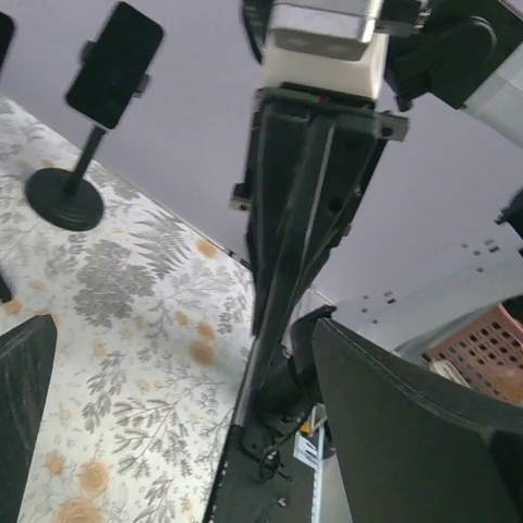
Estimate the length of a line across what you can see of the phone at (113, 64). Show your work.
True span ≈ 6.9 cm
Edges: (89, 50), (142, 81)
Span in the image = √((142 − 89)² + (81 − 50)²) = 61 px
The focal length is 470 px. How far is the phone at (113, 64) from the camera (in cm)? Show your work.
Distance = focal length × true span / span in the image = 470 × 6.9 / 61 = 53.2 cm
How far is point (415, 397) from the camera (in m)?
0.08
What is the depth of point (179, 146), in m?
0.81
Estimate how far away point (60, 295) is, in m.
0.55
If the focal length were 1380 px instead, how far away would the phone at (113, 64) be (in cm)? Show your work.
Distance = focal length × true span / span in the image = 1380 × 6.9 / 61 = 156.1 cm
